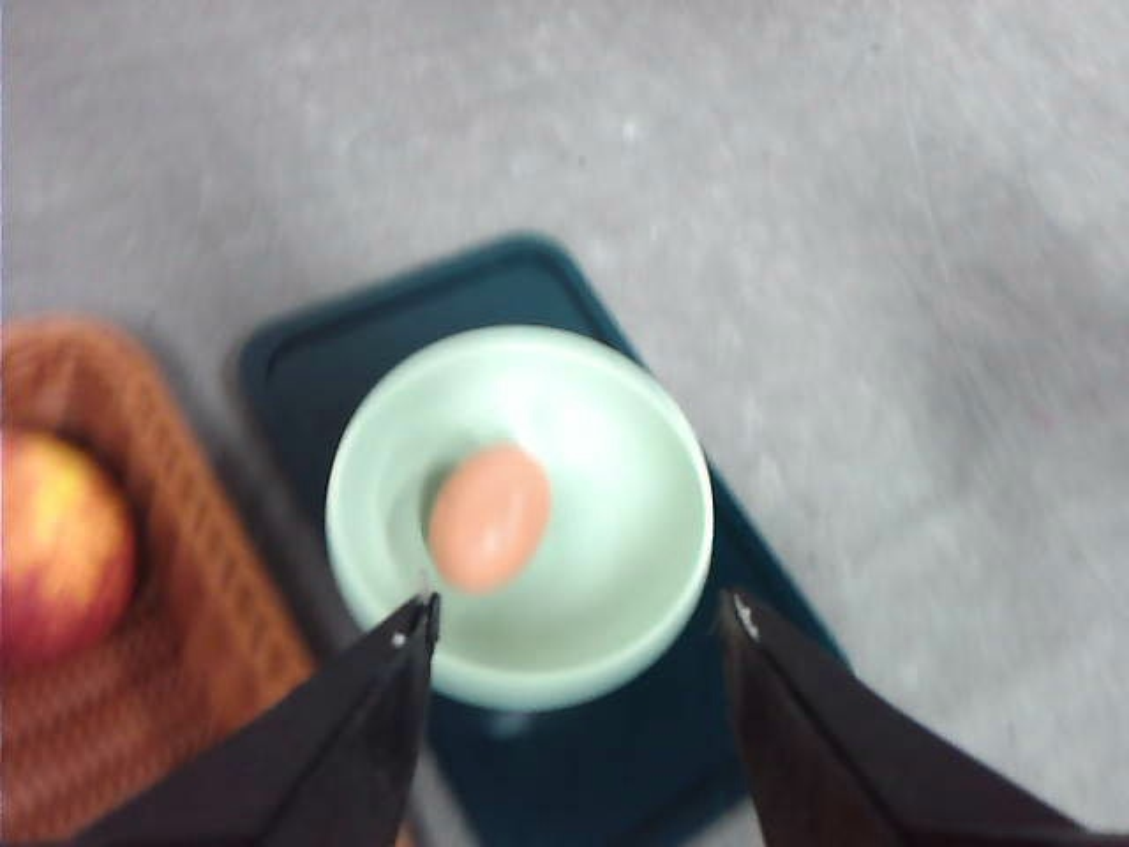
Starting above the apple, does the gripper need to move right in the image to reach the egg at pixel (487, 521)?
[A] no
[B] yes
[B]

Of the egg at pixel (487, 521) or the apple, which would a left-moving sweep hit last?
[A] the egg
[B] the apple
[B]

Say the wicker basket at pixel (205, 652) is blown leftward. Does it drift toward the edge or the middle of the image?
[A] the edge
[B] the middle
[A]

